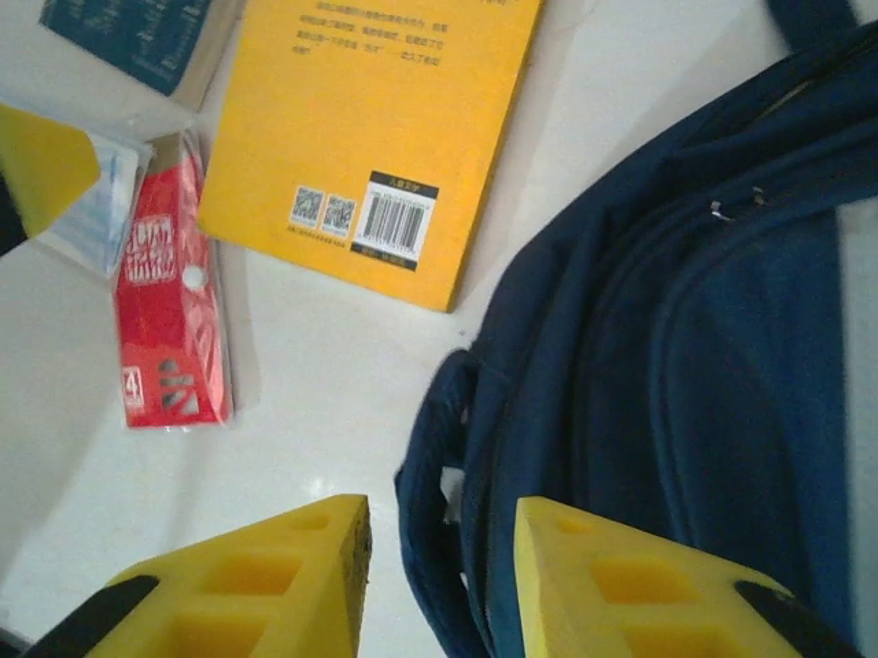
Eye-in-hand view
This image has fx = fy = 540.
Measured from the gripper's fingertips, the closer of the red packet and the yellow-orange book at x=372, y=115 is the yellow-orange book.
Comparing the navy backpack at x=714, y=315 with the navy book at x=131, y=30, the object farther away from the gripper's fingertips is the navy book.
